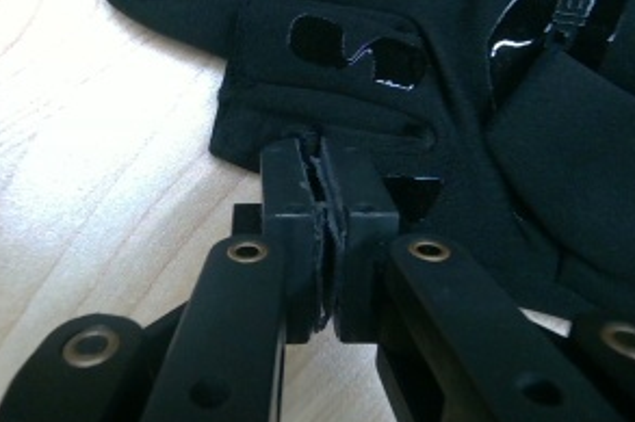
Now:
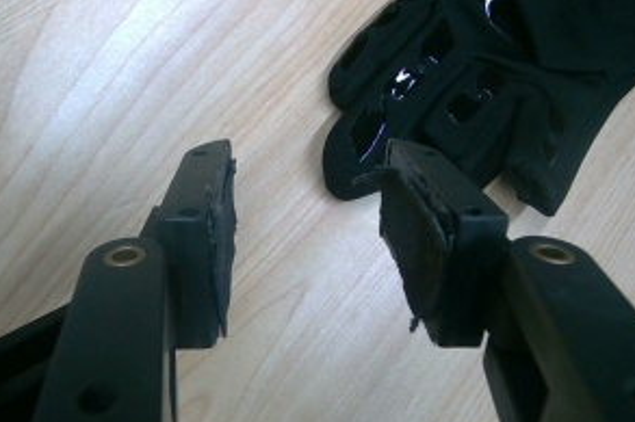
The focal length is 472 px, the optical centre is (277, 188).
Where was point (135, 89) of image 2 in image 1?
[145, 273]
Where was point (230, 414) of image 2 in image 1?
out of view
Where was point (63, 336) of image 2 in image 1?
on the gripper
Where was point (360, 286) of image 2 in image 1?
out of view
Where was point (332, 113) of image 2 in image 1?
hidden
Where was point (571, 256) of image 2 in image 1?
on the gripper
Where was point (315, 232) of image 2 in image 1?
out of view
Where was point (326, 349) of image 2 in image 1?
out of view
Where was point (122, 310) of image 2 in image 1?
on the gripper
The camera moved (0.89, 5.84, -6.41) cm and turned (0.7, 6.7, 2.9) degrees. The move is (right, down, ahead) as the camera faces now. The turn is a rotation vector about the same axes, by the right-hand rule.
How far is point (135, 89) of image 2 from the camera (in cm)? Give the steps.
In image 1: (145, 273)
Lens distortion: small
Corrected for the turn = (145, 273) rotated by (-0.7, -6.7, -2.9) degrees = (88, 291)
Shift in y = 291 - 89 = 202 px
Pixels from centre = 291 - 188 = 103 px
Depth = (focal length · move down - pixels from centre · move ahead) / shift = (472 · 5.84 - 103 · (-6.41)) / 202 = (2756.48 - (-660.23)) / 202 = 3416.71 / 202 = 16.9 cm
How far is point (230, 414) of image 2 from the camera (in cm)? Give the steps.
In image 1: out of view, so can't triangulate
Depth by eye ≈ 15.3 cm
